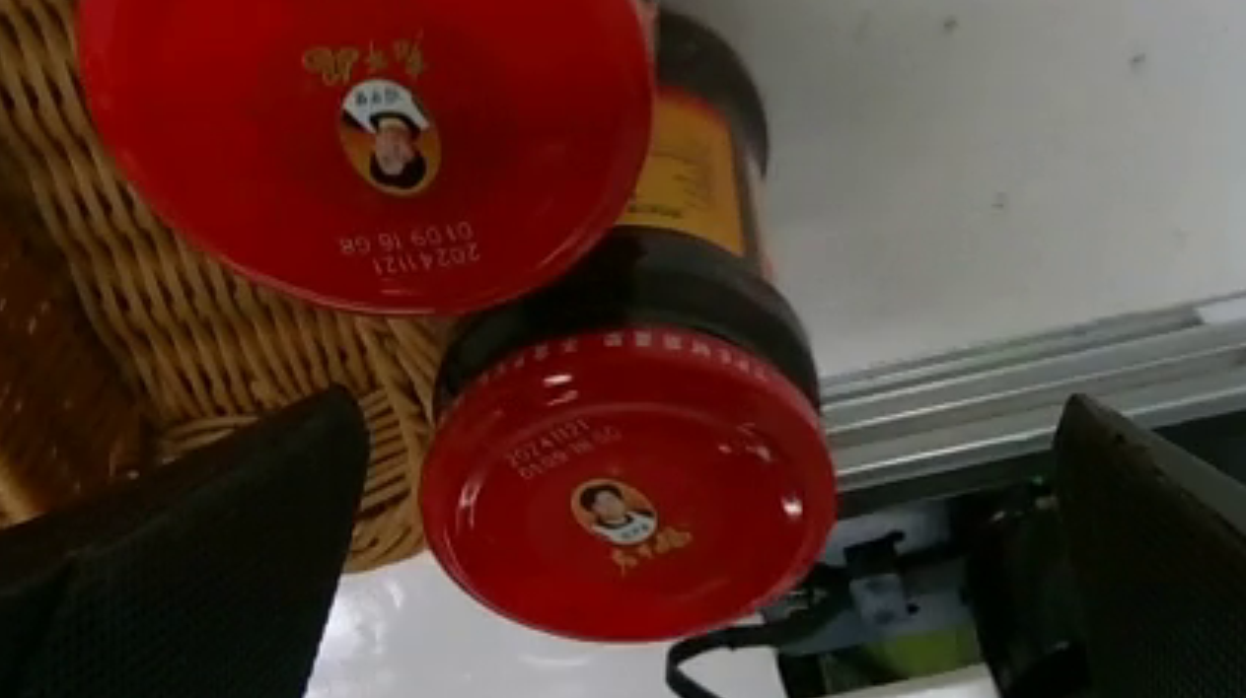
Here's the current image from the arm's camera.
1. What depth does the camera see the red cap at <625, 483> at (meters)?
Approximately 0.177 meters.
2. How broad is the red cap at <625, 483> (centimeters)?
I'd put it at 6.3 centimeters.
